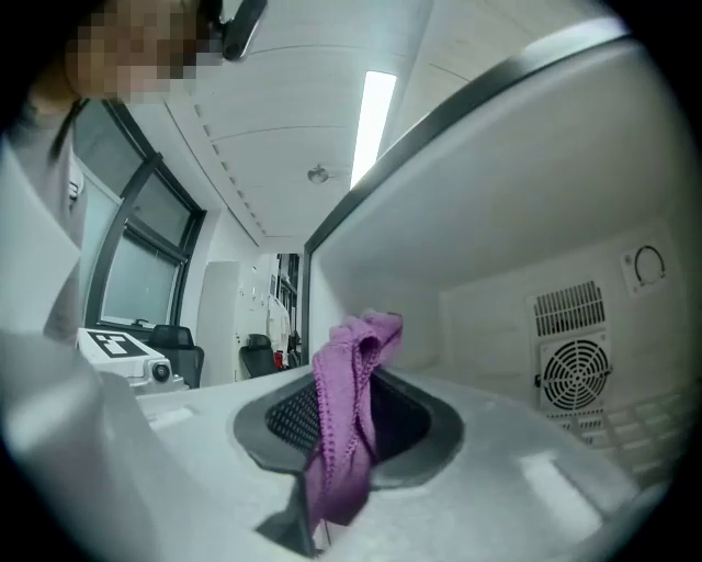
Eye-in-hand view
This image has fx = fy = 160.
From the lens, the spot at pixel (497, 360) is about 0.16 m away.
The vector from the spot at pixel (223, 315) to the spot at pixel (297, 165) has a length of 1.65 m.
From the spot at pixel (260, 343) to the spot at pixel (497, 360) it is 1.92 m.
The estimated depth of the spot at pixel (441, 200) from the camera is 0.08 m.
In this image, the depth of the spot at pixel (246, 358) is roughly 1.33 m.
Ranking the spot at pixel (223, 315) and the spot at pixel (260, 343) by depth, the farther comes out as the spot at pixel (260, 343).
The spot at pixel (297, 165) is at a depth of 1.48 m.
